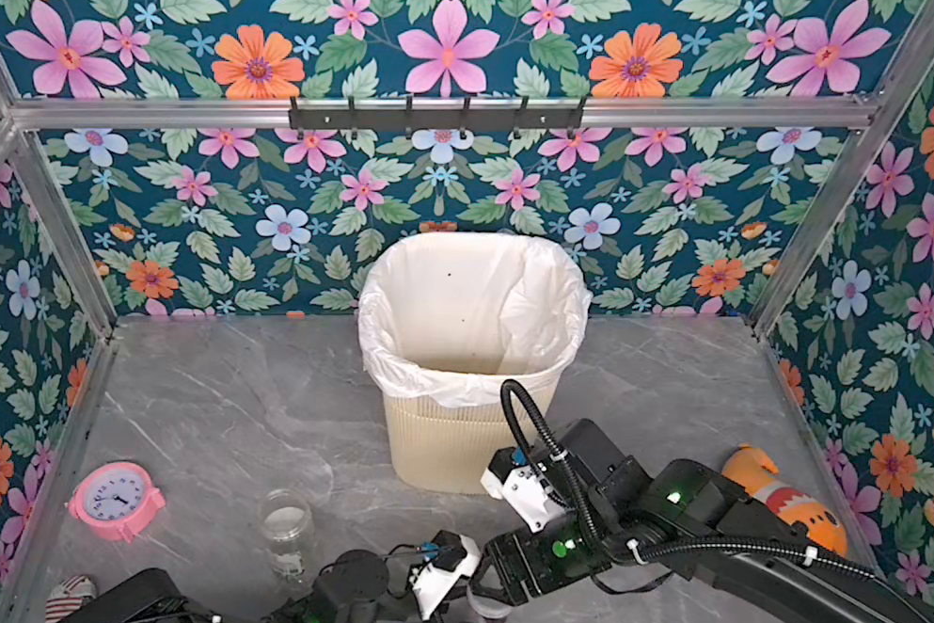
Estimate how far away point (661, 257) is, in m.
1.162
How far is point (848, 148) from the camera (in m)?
0.991
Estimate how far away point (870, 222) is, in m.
0.996
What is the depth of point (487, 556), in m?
0.669
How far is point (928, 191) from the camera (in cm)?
88.6
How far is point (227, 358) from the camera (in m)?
1.177
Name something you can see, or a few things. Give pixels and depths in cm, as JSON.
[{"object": "black hook rail", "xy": [300, 117], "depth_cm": 93.0}, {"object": "white plastic bin liner", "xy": [467, 319], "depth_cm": 98.4}]
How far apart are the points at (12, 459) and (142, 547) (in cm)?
23.7
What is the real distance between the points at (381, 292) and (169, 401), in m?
0.466
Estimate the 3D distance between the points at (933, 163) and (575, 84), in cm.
46.4
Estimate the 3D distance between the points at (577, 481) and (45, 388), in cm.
87.2
